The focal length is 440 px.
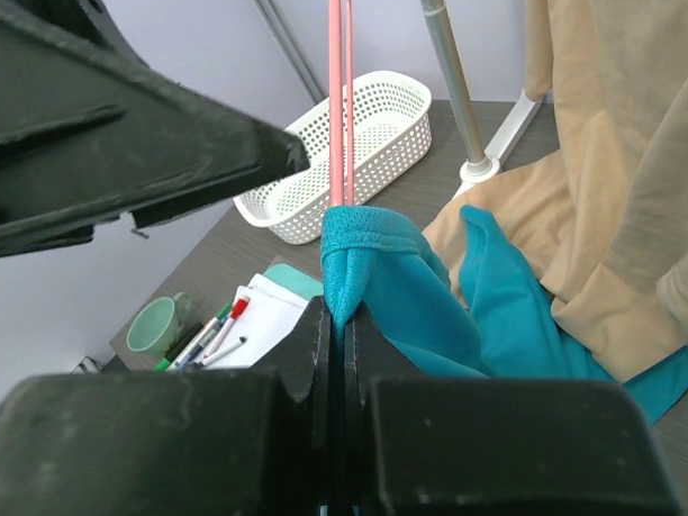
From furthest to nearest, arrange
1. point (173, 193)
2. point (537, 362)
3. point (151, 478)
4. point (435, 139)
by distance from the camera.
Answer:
point (435, 139)
point (537, 362)
point (173, 193)
point (151, 478)

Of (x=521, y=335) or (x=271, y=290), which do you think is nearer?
(x=521, y=335)

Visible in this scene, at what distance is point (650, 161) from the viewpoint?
27.6cm

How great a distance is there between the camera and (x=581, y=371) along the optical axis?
394 millimetres

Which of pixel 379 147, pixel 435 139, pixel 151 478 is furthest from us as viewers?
pixel 435 139

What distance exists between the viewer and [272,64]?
3.030 feet

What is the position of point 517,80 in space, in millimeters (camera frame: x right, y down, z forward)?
(275, -281, 688)

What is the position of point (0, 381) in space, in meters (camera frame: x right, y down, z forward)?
(-0.567, 0.204, 0.726)

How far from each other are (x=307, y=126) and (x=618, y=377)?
0.651 meters

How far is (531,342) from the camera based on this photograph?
412mm

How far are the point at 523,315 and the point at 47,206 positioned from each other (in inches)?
16.18

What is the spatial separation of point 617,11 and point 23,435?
16.09 inches

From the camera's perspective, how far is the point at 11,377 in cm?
73.6

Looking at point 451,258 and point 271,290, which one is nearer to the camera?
point 451,258

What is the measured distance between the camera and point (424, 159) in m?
0.725

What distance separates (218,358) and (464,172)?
1.461ft

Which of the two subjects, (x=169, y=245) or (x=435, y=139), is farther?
(x=169, y=245)

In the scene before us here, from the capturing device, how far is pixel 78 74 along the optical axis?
4.23 inches

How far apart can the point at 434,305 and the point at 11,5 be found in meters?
0.153

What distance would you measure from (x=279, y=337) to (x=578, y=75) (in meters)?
0.474

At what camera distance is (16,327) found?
721 millimetres

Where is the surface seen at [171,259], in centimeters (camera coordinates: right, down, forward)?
(-34.3, 0.2, 87.6)

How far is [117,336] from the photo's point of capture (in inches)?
32.21
